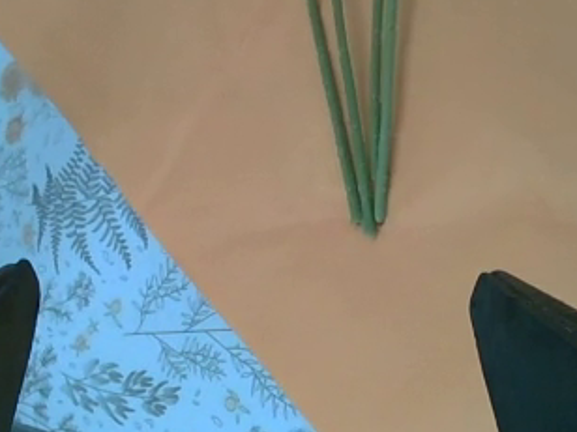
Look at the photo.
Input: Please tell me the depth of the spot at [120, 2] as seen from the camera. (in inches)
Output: 18.6
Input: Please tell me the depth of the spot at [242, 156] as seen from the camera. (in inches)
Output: 15.9
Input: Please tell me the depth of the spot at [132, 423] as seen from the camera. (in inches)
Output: 17.6
